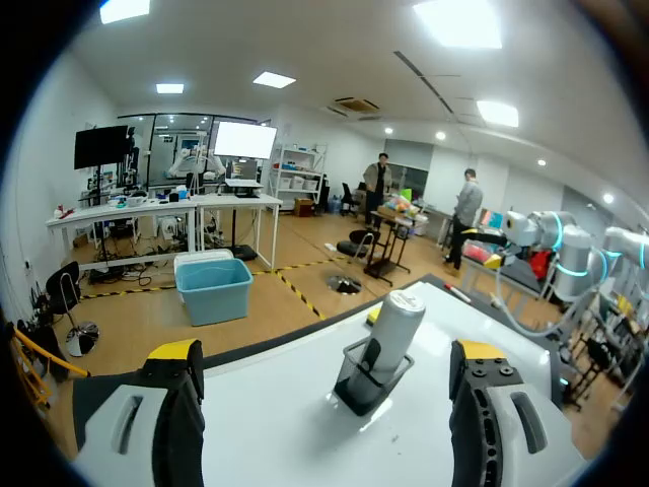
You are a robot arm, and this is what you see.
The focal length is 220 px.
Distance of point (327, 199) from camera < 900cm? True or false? True.
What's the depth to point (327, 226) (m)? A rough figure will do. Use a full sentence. From the viewpoint of this photo, point (327, 226) is 4.20m away.
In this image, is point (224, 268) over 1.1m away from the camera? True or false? True.
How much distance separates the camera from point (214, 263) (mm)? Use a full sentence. From the lens, point (214, 263) is about 1494mm away.
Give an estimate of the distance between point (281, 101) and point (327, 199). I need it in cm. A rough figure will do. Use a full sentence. Going straight from point (281, 101) to point (327, 199) covers 273cm.
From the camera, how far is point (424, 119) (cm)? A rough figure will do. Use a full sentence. Along the camera's viewing axis, point (424, 119) is 329cm out.
